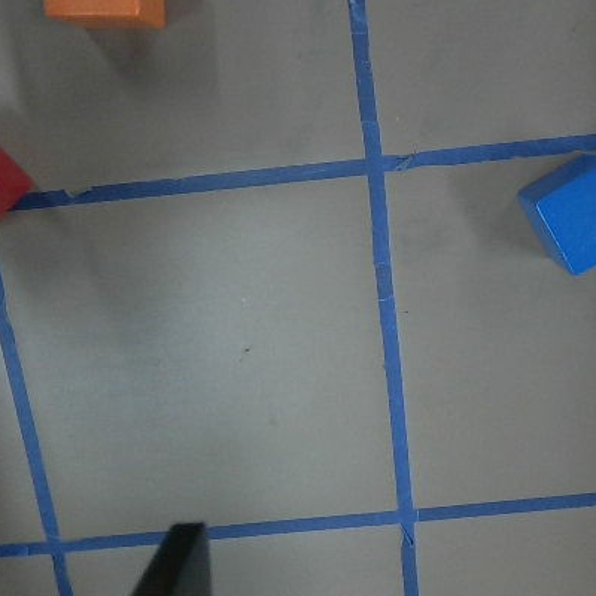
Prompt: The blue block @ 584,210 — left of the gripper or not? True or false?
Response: false

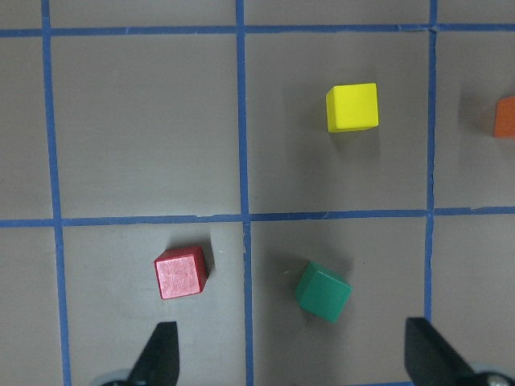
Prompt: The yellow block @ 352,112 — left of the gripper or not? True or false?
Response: false

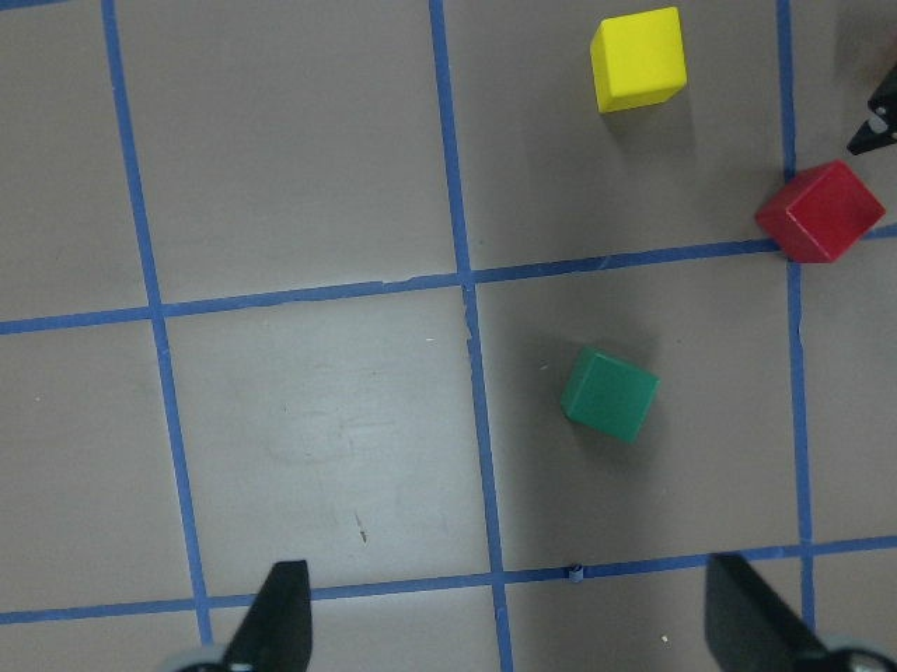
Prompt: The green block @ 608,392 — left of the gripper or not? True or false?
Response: false

